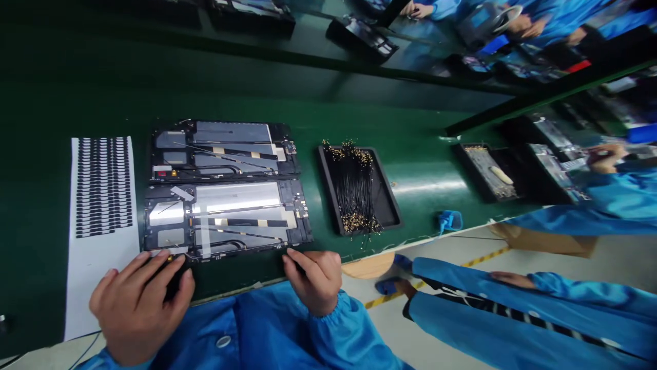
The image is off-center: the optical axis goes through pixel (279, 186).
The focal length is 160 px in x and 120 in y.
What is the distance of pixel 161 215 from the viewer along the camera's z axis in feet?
0.754

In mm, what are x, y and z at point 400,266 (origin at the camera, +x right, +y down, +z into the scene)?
(884, 779, 1183)

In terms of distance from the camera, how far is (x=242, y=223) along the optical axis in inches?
10.13

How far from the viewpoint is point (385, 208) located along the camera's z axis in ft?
1.152

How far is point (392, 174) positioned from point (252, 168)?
0.358 metres

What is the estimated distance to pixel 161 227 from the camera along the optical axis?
0.226 metres

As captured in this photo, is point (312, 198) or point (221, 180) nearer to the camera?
point (221, 180)

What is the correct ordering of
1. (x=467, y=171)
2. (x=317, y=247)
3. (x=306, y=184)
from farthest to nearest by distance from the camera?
(x=467, y=171)
(x=306, y=184)
(x=317, y=247)

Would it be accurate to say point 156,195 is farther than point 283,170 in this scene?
No

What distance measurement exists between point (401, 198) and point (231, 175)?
1.286 feet

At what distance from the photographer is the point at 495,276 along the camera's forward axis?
0.719 meters

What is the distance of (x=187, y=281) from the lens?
21.3 centimetres

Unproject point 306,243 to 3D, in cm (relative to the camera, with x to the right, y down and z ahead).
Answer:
(4.6, 12.8, 27.1)

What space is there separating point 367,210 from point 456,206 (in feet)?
1.011

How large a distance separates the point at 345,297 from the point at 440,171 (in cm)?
51.6

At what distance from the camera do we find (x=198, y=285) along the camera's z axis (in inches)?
9.07

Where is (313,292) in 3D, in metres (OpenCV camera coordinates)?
(0.046, 0.192, 0.220)

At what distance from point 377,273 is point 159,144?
876 millimetres

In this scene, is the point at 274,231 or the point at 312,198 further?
the point at 312,198

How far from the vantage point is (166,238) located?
22.3 centimetres

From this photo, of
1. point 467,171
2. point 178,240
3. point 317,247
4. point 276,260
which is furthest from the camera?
point 467,171

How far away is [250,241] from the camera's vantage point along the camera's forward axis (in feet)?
0.823

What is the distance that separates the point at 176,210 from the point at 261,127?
0.249 metres
